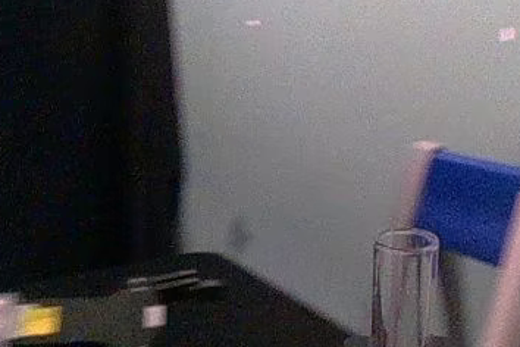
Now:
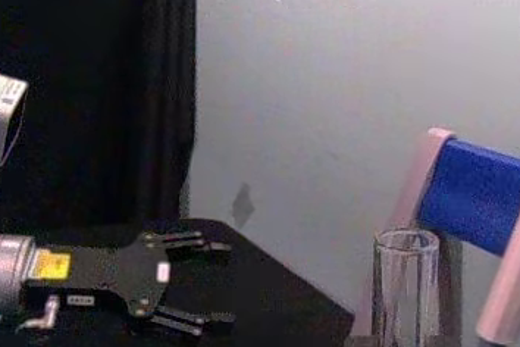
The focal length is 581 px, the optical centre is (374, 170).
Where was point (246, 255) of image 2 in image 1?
[243, 288]
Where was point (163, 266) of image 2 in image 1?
[156, 310]
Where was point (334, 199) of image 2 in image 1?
[327, 222]
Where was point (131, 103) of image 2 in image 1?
[117, 142]
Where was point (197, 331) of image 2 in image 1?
out of view
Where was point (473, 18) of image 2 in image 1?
[452, 27]
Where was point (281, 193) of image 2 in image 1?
[274, 220]
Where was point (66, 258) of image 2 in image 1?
[52, 311]
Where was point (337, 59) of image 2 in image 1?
[319, 80]
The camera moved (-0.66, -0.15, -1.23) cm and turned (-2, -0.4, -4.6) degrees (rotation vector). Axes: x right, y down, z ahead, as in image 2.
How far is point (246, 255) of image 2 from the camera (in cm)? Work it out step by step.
Same point in image 1: (243, 288)
Lens distortion: small
With the camera's turn undone = (243, 288) rotated by (2, 0.4, 4.6) degrees = (240, 256)
Shift in x = 240 - 246 = -6 px, too small to triangulate
Estimated depth ≈ 85.4 cm
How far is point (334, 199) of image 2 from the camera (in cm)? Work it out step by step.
Same point in image 1: (327, 222)
Lens distortion: small
With the camera's turn undone = (327, 222) rotated by (2, 0.4, 4.6) degrees = (328, 198)
Shift in x = 328 - 334 = -6 px, too small to triangulate
Estimated depth ≈ 74.9 cm
